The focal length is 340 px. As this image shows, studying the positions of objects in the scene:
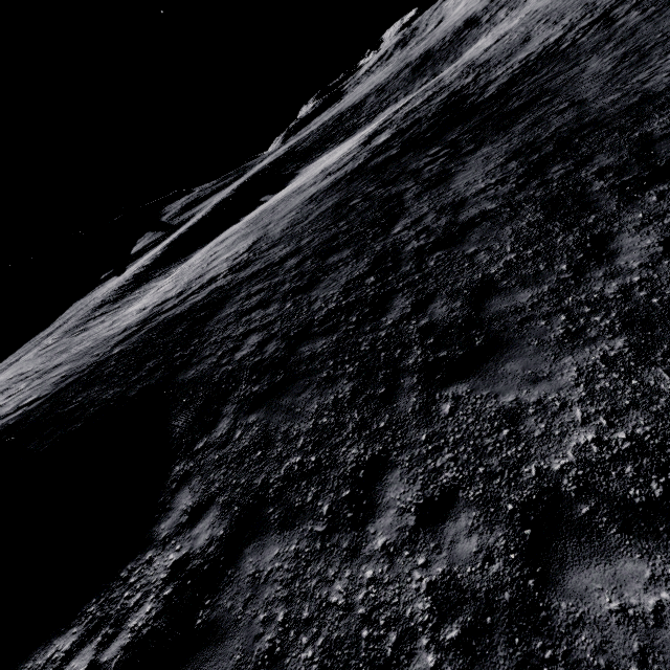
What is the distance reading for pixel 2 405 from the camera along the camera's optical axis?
13.7 meters

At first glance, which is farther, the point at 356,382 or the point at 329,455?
the point at 356,382

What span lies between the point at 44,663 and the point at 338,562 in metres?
4.95

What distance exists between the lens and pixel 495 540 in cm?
372

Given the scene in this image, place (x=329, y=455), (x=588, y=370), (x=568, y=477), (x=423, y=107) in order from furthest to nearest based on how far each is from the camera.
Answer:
(x=423, y=107)
(x=329, y=455)
(x=588, y=370)
(x=568, y=477)

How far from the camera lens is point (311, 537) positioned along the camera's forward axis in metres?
4.68

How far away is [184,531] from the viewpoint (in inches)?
229

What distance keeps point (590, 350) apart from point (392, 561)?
394 cm

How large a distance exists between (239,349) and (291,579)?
5895 millimetres

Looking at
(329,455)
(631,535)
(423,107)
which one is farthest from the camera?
(423,107)

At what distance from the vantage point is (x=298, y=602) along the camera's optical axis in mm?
4168

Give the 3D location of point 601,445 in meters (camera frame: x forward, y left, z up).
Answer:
(3.90, -3.10, -1.28)

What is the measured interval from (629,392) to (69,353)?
20.8m

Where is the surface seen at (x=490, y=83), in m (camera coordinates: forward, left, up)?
(17.02, -7.90, 12.79)

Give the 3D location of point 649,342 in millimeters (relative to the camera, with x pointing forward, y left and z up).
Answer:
(4469, -4196, -105)

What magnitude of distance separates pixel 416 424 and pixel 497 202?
6.71m

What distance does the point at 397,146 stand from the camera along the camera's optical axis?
55.7 ft

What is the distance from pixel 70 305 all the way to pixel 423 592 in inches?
1878

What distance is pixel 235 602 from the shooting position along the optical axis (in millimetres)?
4520

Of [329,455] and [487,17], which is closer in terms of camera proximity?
[329,455]

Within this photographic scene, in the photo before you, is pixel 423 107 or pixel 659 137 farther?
pixel 423 107

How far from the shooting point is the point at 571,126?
10031mm

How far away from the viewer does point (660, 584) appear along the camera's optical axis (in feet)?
9.74
